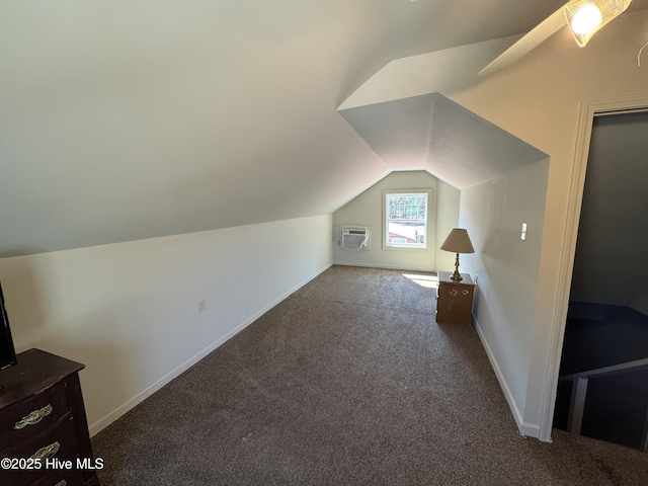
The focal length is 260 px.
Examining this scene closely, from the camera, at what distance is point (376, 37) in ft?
4.10

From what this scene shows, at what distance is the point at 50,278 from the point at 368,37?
2.09 metres

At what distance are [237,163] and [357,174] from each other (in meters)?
2.22

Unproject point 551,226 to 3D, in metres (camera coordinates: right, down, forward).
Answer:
(1.23, -0.09, 1.40)

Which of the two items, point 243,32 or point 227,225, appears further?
point 227,225

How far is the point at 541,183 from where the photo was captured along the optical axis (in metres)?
1.47

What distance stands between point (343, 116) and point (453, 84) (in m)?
0.72

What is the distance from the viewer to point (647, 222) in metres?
1.67

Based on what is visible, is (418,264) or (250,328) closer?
(250,328)

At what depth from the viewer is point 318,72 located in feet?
4.27

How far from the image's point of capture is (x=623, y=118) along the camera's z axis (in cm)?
132

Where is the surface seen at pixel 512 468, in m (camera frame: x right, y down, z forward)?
(1.02, 1.21, 1.39)

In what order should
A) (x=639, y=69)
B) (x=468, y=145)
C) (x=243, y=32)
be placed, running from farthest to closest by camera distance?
(x=468, y=145), (x=639, y=69), (x=243, y=32)

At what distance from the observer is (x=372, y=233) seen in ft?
18.6

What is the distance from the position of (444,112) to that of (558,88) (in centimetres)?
57

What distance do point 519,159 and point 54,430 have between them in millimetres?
2855

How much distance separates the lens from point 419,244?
542 cm

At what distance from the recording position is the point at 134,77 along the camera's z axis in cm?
83

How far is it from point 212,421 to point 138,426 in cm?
47

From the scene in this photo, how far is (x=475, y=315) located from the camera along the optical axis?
3049 mm

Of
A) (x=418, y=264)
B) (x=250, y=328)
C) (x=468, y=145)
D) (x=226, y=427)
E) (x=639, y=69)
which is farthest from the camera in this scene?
(x=418, y=264)

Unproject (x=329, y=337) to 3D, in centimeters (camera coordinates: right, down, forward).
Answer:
(6, 103, 280)

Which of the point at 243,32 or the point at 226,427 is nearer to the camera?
the point at 243,32
